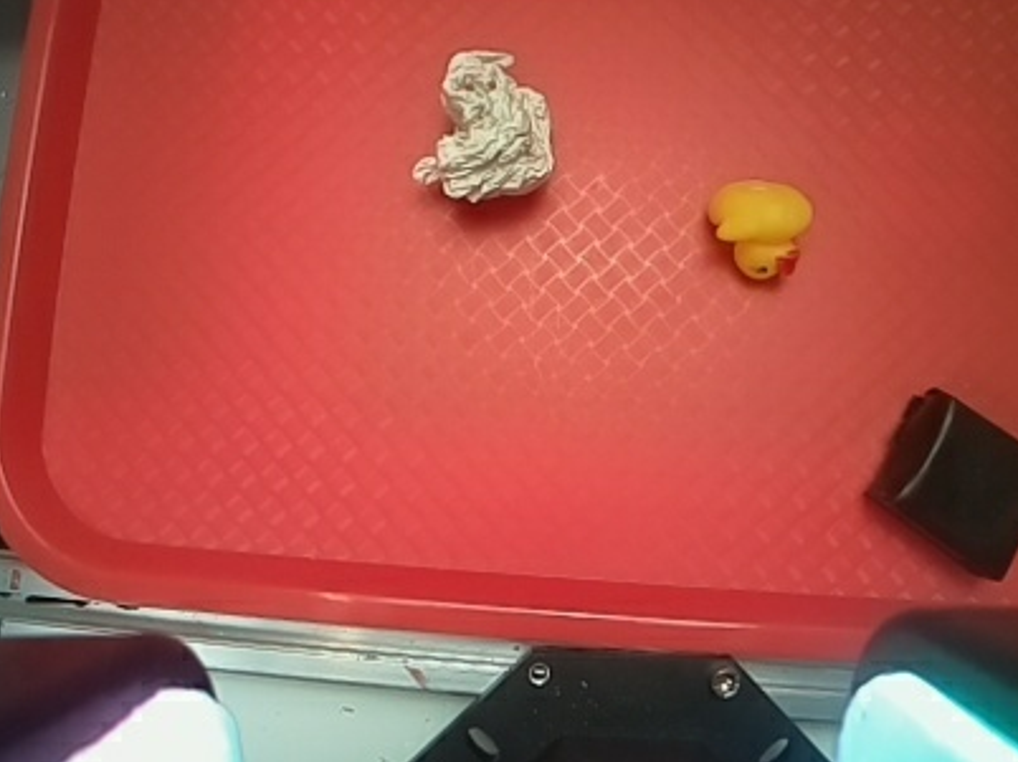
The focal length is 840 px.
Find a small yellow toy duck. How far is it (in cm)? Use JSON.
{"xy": [763, 226], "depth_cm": 27.4}
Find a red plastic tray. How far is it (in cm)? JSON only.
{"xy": [573, 527], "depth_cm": 27.9}
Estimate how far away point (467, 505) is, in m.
0.281
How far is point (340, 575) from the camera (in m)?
0.274
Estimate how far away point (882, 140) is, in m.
0.292
